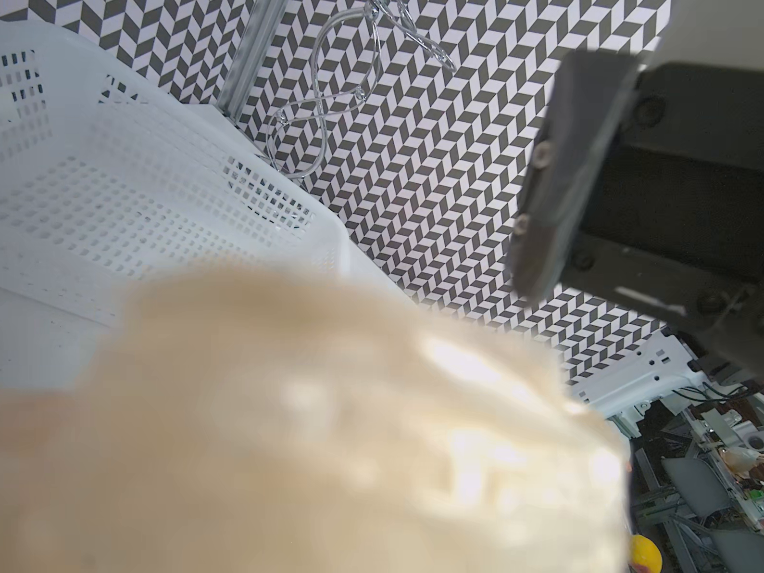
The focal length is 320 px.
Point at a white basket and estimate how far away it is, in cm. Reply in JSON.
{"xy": [79, 189], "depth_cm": 36.7}
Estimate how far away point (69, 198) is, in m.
0.354
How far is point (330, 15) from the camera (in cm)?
56.8
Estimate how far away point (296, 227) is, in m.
0.465
